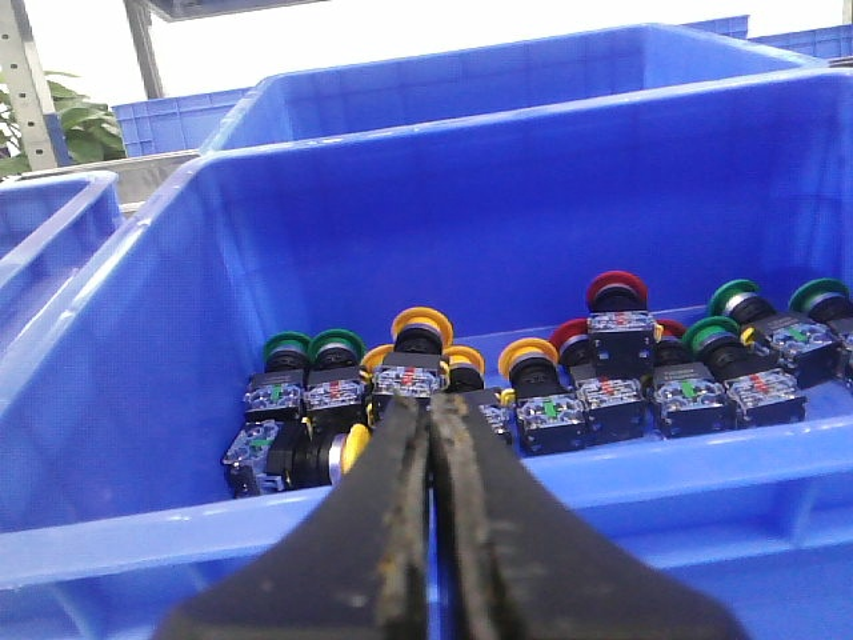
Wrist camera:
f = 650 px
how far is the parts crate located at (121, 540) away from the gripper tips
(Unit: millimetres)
87
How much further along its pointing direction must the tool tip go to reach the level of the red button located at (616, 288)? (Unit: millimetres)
291
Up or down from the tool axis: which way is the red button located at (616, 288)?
down
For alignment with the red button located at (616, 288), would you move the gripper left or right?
right
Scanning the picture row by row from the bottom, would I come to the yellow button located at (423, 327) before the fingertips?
no
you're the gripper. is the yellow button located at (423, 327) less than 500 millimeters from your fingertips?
yes
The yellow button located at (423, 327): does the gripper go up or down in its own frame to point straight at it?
down
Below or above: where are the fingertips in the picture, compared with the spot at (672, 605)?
above
